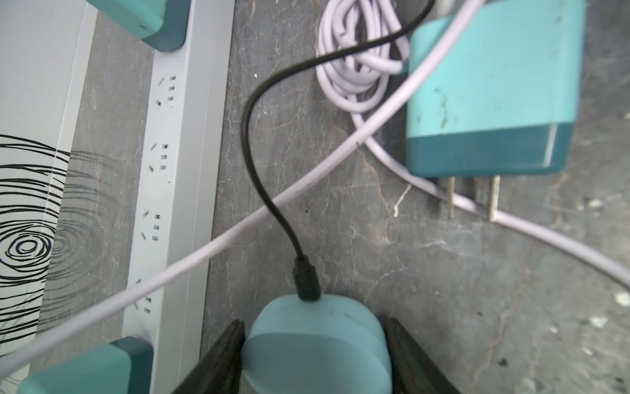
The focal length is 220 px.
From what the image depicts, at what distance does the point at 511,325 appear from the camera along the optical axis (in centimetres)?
8.0

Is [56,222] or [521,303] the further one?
[56,222]

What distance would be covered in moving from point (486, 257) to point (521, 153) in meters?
0.041

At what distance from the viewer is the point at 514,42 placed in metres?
0.058

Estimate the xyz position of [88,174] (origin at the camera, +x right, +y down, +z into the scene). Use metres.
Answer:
(-0.284, -0.030, 0.278)

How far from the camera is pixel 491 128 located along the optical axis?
2.50 inches

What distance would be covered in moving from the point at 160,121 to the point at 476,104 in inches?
6.73

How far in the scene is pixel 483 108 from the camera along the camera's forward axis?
0.064m

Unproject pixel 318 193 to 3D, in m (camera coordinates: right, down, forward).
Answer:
(0.003, -0.003, 0.121)

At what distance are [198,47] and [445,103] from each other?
0.153 meters

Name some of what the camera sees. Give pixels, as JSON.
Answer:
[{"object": "pale cord", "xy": [204, 249]}, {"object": "teal headset", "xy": [317, 351]}, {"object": "coiled cord", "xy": [351, 68]}, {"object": "black cable", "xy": [252, 101]}]

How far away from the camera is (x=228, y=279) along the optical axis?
5.85 inches

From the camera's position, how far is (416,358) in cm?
6.9

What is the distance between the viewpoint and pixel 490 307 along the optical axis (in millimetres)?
83

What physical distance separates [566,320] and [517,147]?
60 millimetres

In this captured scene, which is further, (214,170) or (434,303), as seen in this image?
(214,170)

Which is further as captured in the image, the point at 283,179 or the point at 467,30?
the point at 283,179

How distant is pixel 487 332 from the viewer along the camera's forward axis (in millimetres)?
83
